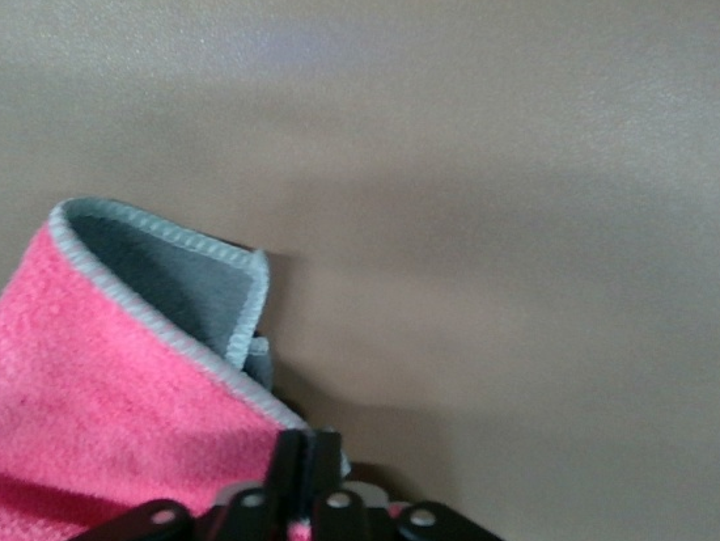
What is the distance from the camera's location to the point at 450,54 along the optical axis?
0.151 metres

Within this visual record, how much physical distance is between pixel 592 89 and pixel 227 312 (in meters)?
0.133

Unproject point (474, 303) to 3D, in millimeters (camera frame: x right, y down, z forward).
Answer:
(39, 11, 172)

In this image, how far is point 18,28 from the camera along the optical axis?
0.483 feet

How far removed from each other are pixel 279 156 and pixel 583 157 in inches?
3.73

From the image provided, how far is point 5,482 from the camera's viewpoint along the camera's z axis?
0.154 metres

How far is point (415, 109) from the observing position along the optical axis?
0.155 m

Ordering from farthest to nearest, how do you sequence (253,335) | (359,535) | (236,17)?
1. (253,335)
2. (236,17)
3. (359,535)

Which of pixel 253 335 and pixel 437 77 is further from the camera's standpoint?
pixel 253 335

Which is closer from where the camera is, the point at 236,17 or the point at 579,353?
the point at 236,17

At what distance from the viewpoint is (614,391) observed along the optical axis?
182 mm

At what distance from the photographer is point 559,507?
0.195 meters

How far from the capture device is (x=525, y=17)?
0.489ft

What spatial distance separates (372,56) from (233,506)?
0.418 feet

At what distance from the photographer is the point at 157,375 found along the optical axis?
151mm

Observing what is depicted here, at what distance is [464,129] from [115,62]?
0.107m

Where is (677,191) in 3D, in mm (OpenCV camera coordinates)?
(101, -25, 163)

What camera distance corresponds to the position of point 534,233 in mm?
166

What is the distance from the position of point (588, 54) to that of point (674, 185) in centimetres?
5.0

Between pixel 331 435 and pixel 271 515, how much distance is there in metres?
0.044

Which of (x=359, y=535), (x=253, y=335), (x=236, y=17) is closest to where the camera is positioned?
(x=359, y=535)

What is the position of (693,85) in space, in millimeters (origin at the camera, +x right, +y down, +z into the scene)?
(100, -55, 155)

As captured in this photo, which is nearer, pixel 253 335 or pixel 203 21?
pixel 203 21
